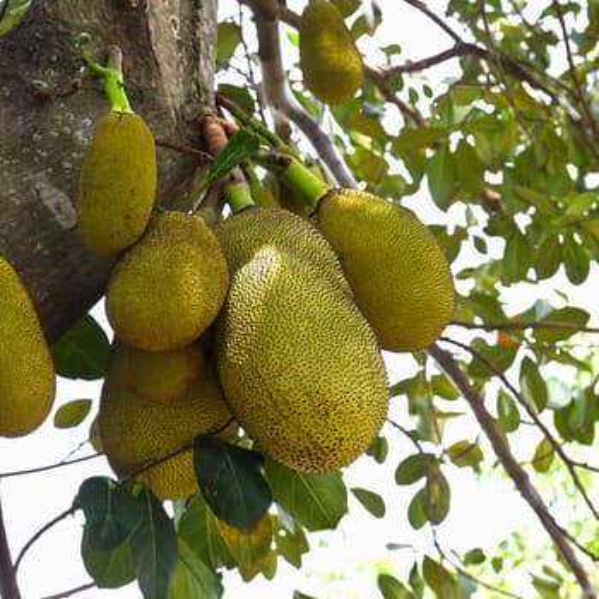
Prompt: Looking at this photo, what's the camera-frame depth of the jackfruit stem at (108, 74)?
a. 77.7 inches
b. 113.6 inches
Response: a. 77.7 inches

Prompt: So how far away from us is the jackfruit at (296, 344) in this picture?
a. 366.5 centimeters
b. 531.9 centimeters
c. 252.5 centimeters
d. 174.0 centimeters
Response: d. 174.0 centimeters

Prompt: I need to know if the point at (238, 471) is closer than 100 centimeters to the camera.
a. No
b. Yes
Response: a. No

